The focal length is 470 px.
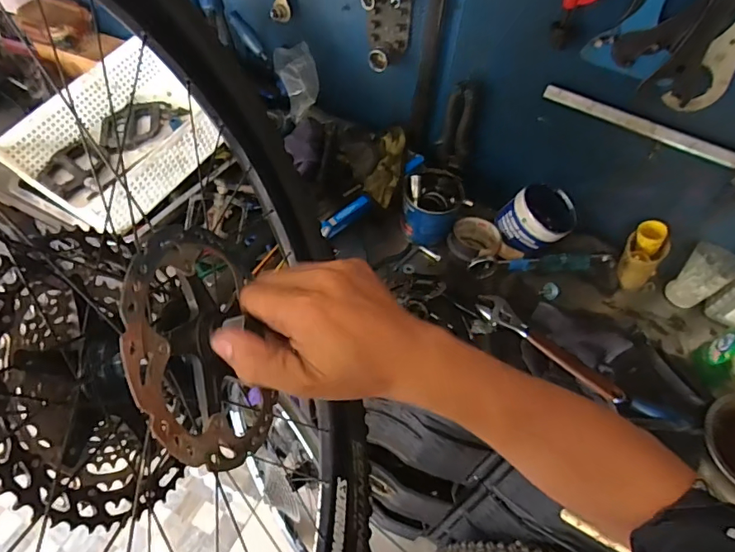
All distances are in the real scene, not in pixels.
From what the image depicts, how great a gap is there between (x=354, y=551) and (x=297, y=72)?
70.4 centimetres

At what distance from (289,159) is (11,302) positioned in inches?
14.98

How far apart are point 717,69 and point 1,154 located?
1.00 metres

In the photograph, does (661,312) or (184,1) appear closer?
(184,1)

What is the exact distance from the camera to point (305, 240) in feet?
2.02

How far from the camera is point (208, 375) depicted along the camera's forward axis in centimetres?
29.5

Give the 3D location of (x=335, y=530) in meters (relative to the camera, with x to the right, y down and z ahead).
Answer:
(-0.034, 0.270, 0.502)

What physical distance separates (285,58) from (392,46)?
0.608ft

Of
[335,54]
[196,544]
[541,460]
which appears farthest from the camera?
[196,544]

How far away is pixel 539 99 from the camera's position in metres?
0.70

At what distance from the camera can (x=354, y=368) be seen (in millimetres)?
291

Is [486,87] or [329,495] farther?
[486,87]

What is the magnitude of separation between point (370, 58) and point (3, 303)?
2.107ft

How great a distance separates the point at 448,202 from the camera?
78.3 centimetres

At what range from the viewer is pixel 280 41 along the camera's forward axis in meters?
0.84

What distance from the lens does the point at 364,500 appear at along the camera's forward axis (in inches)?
21.56

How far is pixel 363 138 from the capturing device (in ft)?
2.87

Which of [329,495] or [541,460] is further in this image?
[329,495]

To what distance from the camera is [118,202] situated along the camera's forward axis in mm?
658

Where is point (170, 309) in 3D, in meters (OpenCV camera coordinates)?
(-0.128, 0.022, 0.307)

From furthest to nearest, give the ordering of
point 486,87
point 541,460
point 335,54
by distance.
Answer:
point 335,54 > point 486,87 > point 541,460

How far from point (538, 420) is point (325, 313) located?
0.16 metres

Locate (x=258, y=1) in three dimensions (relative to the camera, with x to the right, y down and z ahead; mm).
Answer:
(-185, -465, 800)
